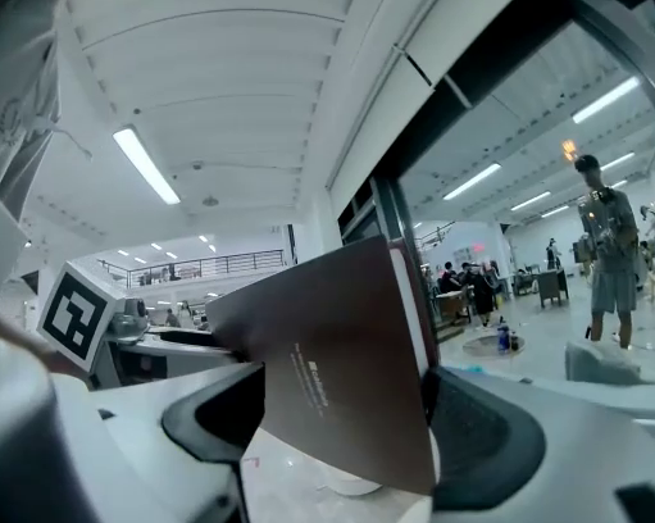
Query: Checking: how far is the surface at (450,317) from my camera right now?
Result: About 3.66 meters.
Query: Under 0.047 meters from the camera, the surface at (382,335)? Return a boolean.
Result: False
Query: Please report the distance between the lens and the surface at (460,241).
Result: It's 4.24 meters away.
